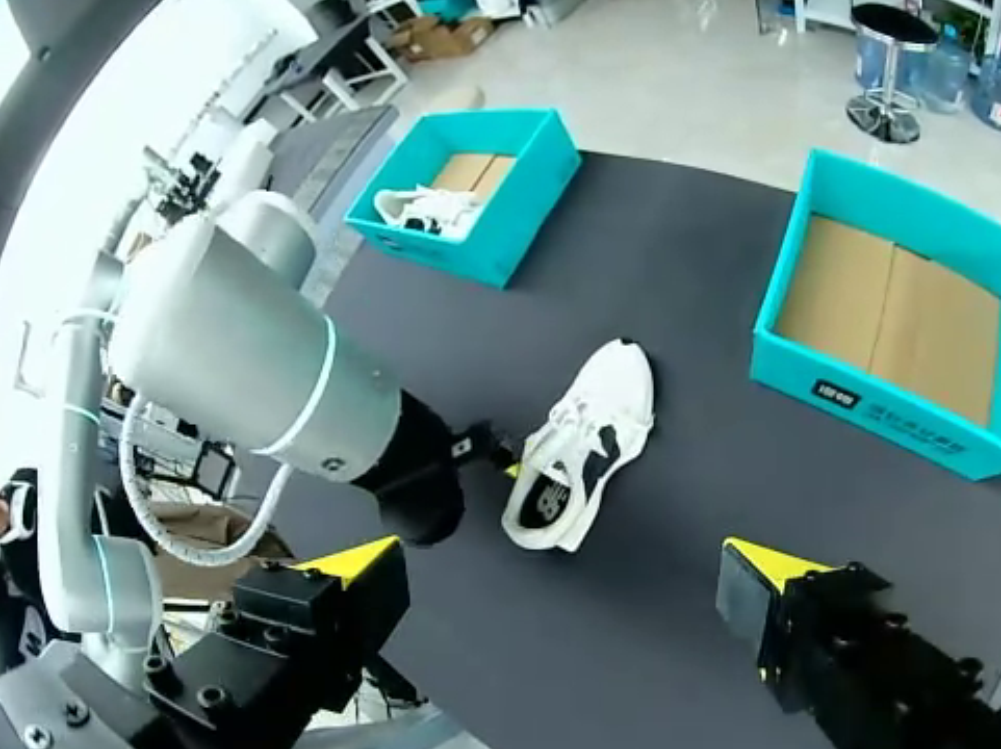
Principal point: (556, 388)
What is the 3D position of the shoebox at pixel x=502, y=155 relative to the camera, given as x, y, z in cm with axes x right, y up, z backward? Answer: [-13.5, 49.7, -83.7]
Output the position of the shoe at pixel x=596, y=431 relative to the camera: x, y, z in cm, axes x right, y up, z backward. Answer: [3.5, -5.2, -50.6]
